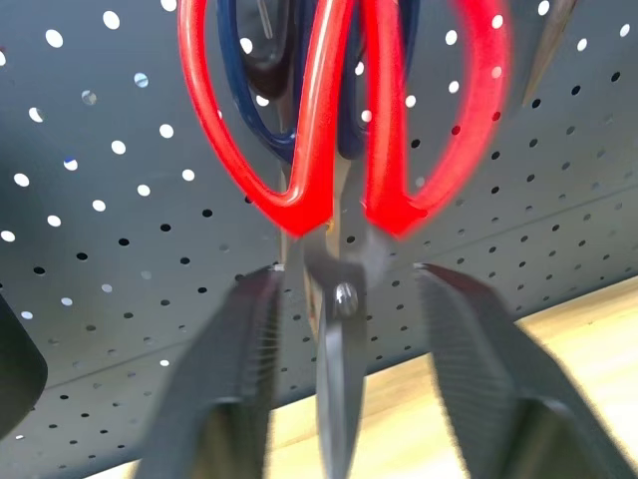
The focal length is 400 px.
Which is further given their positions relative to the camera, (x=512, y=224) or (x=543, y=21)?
(x=512, y=224)

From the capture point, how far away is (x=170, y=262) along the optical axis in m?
0.218

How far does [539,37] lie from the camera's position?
0.641ft

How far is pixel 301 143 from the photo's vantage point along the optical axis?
0.093 m

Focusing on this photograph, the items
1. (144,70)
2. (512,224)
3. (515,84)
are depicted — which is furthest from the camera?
(512,224)

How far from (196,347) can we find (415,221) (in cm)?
6.4

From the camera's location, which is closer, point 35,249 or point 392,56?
point 392,56

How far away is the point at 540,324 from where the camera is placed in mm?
313

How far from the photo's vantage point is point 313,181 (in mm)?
96

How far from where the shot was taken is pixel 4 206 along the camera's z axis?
0.586 feet

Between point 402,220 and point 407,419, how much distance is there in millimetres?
227

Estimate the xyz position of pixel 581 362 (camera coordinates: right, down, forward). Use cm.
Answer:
(19.2, 8.9, 28.2)

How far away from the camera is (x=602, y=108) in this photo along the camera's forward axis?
0.754 ft

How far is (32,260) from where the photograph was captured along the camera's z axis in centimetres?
19.7

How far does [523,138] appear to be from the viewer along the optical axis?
0.749 feet

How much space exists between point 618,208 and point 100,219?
34.6cm

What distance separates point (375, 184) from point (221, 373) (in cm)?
5.8

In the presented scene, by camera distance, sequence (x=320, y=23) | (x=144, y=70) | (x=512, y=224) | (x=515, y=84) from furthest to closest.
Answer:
(x=512, y=224) > (x=515, y=84) > (x=144, y=70) > (x=320, y=23)

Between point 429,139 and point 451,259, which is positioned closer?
point 429,139

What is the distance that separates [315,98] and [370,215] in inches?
1.28

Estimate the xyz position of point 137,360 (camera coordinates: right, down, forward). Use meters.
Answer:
(-0.120, 0.080, 0.258)

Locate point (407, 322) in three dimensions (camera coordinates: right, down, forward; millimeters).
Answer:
(68, 63, 300)

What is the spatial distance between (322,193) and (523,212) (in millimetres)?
216
